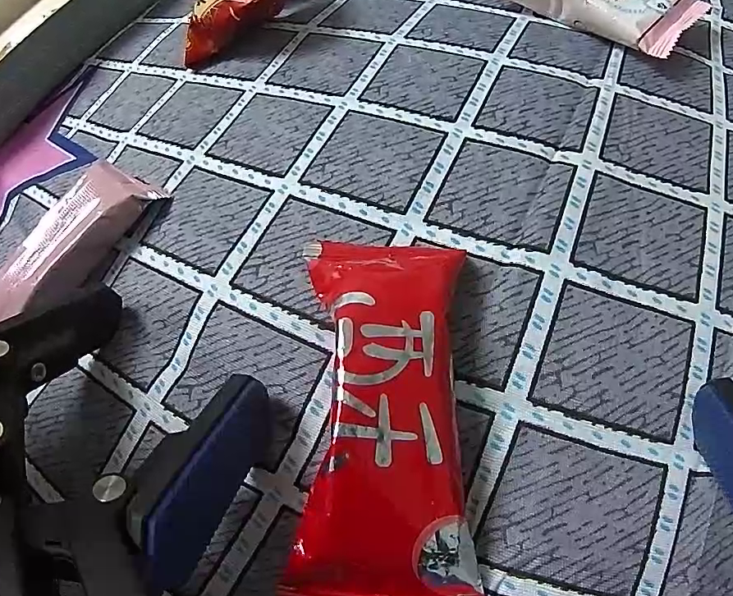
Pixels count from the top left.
depth of the spot at pixel (577, 177)
Tell me briefly.

Approximately 136mm.

Taking depth into account, what's the distance between the spot at pixel (251, 200) and the spot at pixel (446, 226)? Tell me briefly.

That's roughly 62mm.

How far does the camera sit from the spot at pixel (721, 152)? Tell me briefly.

Depth: 131mm.

quick q: the spot at pixel (446, 226) farther from cam than the spot at pixel (454, 68)? (Y/N)

N

